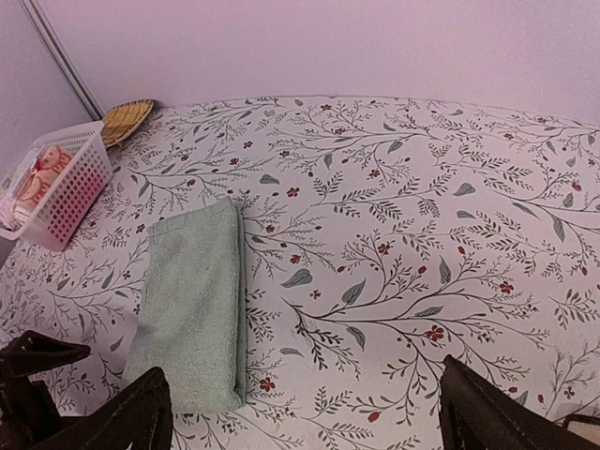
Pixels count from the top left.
- Locate any basket and estimate the distance from the camera (centimetres).
- (x=70, y=187), 43.3 cm
- what is distance of the surface at (x=334, y=431) to the camera
- Roughly 23.3 cm from the viewpoint.
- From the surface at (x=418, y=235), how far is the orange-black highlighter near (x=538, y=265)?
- I can't spot any orange-black highlighter.
- Distance from camera to the surface at (x=334, y=62): does it exceed 30 cm?
- Yes.
- Where in the image do you see a green towel, and how far from the camera (in centimetres)?
- (x=191, y=301), 32.0 cm
